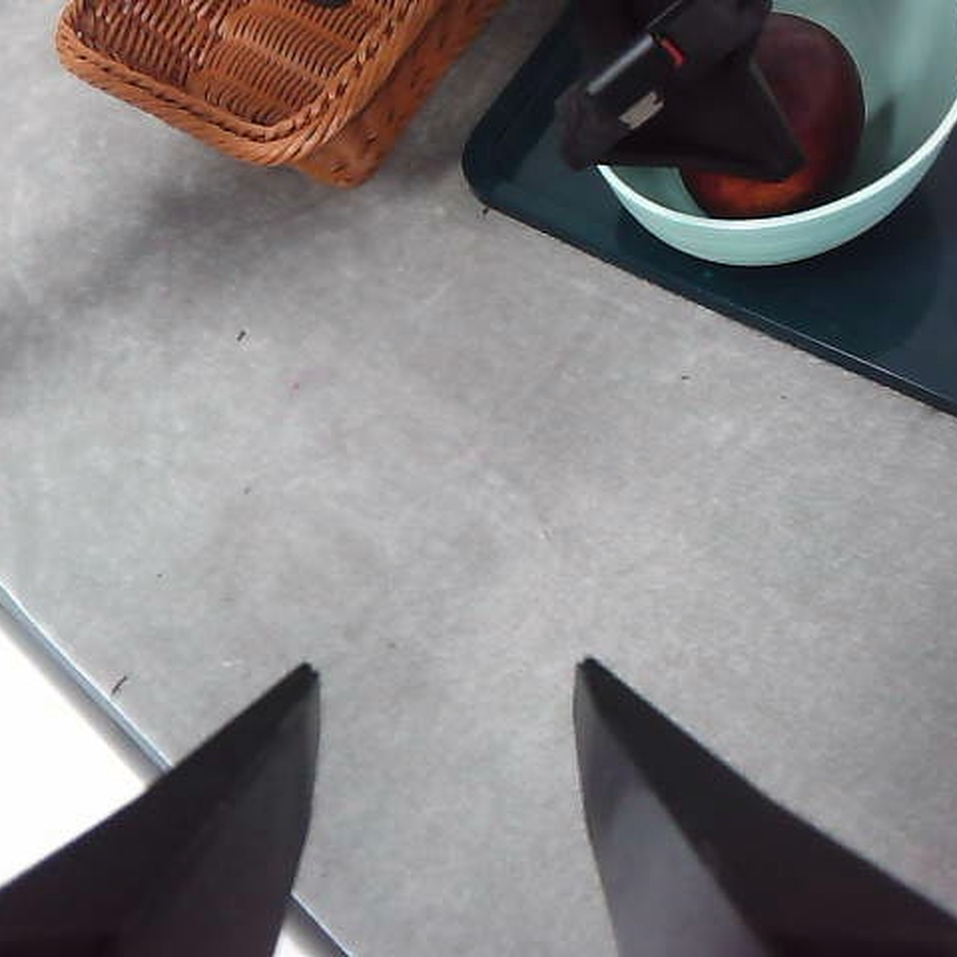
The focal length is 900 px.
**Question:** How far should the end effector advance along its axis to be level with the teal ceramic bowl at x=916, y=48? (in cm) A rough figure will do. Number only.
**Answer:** 22

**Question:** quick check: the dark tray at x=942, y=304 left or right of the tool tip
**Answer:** right

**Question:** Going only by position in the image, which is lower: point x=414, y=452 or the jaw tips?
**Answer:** the jaw tips

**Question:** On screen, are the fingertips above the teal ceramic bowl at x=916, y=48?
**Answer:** no

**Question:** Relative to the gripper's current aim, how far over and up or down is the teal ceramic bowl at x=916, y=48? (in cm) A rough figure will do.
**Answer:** 15 to the right / 10 up

